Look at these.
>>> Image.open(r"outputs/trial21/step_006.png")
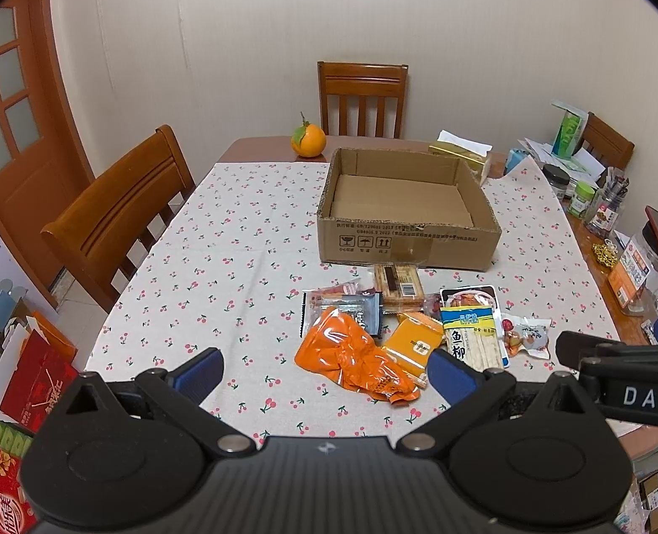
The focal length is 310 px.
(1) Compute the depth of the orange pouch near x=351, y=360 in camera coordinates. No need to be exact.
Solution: 307mm
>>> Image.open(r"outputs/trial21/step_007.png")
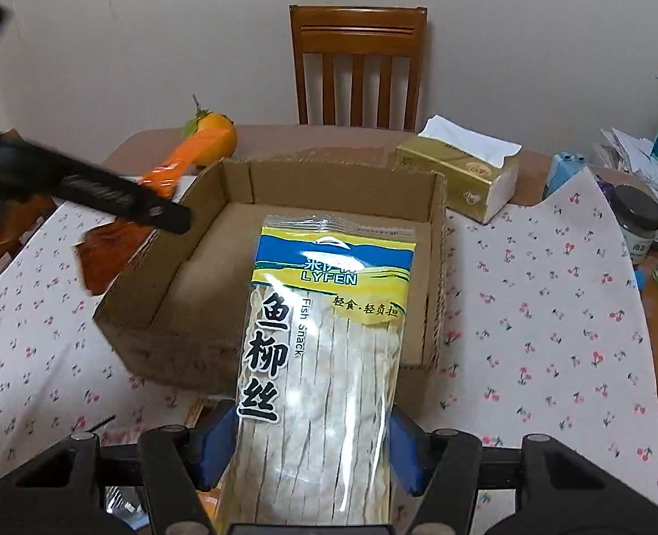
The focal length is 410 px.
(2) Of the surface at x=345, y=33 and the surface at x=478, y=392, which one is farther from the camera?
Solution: The surface at x=345, y=33
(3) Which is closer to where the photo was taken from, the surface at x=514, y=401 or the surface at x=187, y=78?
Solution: The surface at x=514, y=401
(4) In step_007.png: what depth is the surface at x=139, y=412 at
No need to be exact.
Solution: 308mm
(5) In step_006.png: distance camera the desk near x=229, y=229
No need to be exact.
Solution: 514mm
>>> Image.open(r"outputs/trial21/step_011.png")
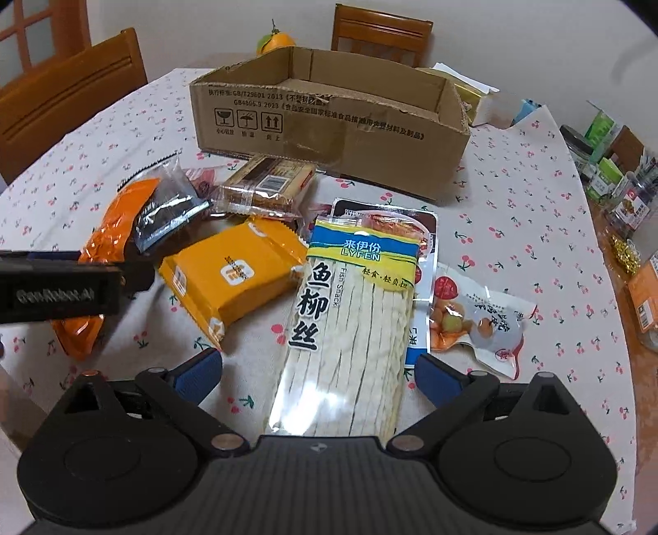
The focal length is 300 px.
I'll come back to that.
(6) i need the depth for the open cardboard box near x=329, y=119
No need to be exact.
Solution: 226mm
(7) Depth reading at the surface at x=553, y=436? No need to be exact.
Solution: 47mm
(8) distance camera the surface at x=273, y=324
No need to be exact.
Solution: 180mm
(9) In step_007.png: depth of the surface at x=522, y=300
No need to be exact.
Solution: 387mm
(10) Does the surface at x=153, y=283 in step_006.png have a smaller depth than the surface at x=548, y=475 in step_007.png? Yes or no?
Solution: No
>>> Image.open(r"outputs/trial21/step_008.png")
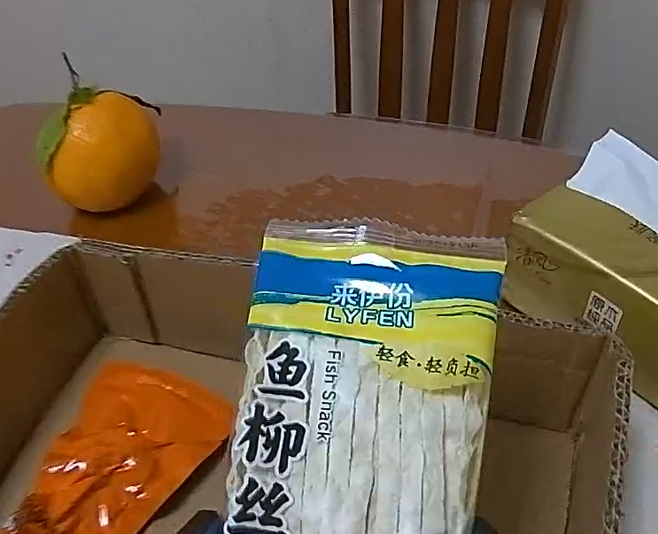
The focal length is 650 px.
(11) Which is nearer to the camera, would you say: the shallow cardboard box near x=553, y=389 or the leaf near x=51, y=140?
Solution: The shallow cardboard box
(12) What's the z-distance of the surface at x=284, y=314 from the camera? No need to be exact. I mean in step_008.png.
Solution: 156mm
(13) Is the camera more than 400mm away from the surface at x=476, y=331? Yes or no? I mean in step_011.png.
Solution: No
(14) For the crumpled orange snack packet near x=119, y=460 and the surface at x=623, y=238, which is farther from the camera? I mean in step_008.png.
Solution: The surface at x=623, y=238
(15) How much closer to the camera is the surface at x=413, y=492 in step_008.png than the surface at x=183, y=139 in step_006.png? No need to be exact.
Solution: 1359mm
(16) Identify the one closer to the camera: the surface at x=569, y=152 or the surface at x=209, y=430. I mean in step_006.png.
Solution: The surface at x=209, y=430
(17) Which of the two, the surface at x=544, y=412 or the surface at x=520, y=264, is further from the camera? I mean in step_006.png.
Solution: The surface at x=520, y=264
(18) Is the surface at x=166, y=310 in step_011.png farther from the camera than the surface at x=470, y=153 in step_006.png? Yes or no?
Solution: No
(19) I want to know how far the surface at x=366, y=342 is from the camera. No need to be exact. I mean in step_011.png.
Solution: 154mm
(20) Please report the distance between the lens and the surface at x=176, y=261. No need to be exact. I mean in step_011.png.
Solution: 168mm
